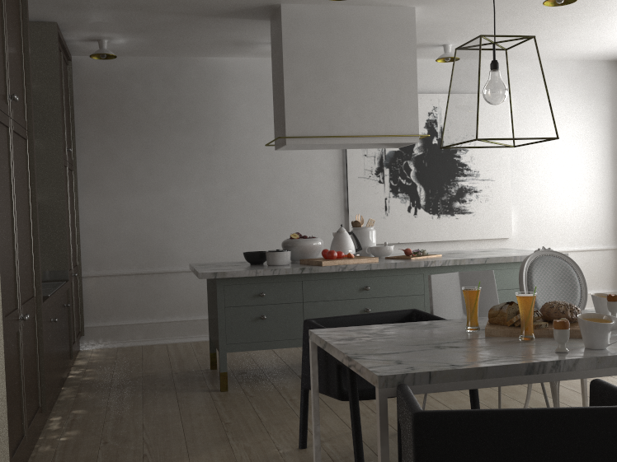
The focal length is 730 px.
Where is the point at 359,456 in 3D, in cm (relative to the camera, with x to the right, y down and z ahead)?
(19, 84, 271)

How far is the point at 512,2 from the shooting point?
15.8ft

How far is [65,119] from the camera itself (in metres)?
5.37

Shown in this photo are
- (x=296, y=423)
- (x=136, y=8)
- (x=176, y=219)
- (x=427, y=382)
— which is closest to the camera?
(x=427, y=382)

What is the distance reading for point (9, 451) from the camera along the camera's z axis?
258cm

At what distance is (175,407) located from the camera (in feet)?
13.2

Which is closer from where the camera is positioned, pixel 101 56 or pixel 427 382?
pixel 427 382

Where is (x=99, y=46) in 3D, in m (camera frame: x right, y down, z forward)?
(-1.54, -1.36, 5.39)

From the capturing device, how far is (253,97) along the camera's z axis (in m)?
6.20

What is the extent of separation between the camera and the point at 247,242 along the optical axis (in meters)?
6.22

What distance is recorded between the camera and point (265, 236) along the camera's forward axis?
20.5 ft

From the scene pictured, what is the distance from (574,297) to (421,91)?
3.34 m

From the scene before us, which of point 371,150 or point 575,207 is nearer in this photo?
point 371,150

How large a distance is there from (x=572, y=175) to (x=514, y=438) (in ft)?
18.8

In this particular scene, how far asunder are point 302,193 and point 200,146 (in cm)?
95

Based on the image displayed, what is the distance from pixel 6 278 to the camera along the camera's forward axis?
2.83m

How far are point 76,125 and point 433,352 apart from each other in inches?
172

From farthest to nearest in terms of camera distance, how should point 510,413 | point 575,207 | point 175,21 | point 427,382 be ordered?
point 575,207 → point 175,21 → point 427,382 → point 510,413

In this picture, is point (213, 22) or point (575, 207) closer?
point (213, 22)

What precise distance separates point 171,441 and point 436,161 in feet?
13.0

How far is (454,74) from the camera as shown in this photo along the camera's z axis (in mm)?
2680

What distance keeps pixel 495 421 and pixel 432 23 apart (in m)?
4.16

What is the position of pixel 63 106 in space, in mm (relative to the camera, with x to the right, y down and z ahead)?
(-1783, -908, 5325)
